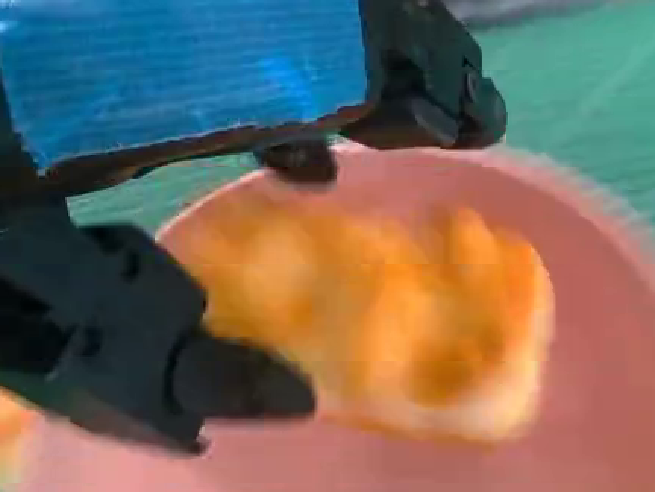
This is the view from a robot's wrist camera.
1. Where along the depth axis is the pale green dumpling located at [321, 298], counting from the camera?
Not in frame
2. For the log: distance between pixel [153, 460] and pixel [346, 471]?
Roughly 75 mm
3. Let me check the distance from pixel [305, 457] to pixel [625, 254].
Roughly 144 mm
4. Do you have the bowl in sight?
Yep
